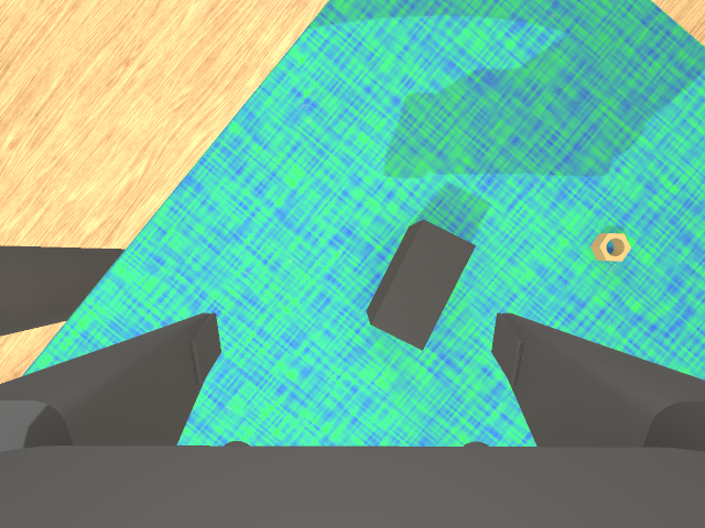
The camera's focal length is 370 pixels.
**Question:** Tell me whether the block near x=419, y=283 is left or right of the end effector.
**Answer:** right

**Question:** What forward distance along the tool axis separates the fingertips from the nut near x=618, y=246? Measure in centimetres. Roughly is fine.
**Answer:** 15

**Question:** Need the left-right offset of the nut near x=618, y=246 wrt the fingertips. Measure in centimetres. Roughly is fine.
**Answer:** right: 19

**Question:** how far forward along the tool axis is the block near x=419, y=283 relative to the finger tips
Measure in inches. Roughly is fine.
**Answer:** 4

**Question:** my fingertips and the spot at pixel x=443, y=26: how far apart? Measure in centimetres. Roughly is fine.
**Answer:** 25

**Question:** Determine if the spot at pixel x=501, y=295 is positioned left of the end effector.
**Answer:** no

